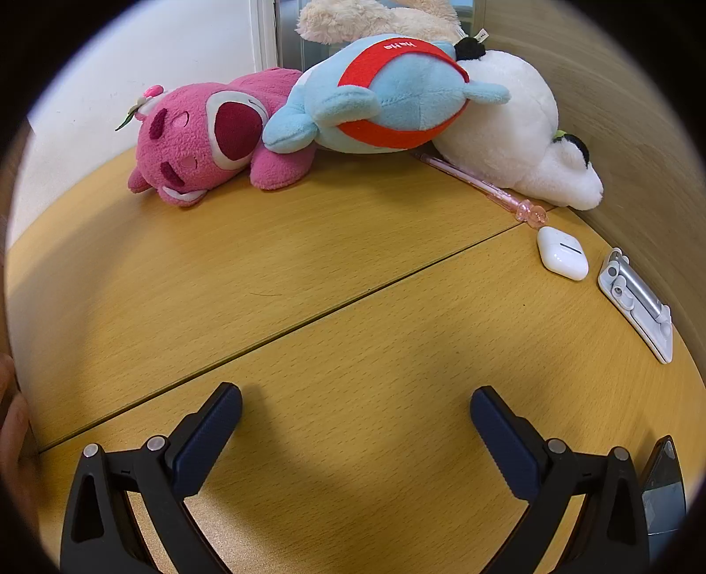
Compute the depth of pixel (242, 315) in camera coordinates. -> about 5.3 inches
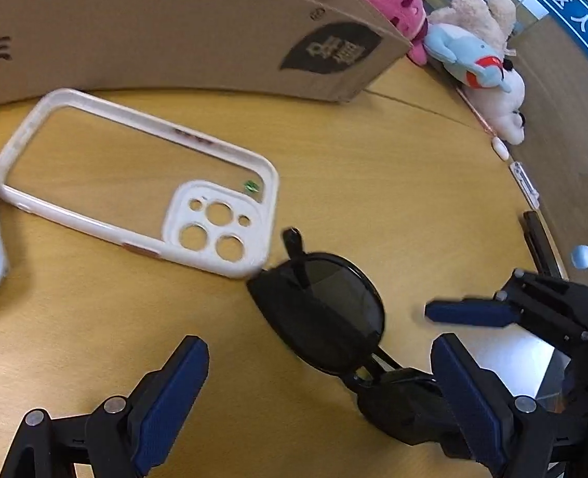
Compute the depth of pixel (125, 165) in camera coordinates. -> about 5.7 inches
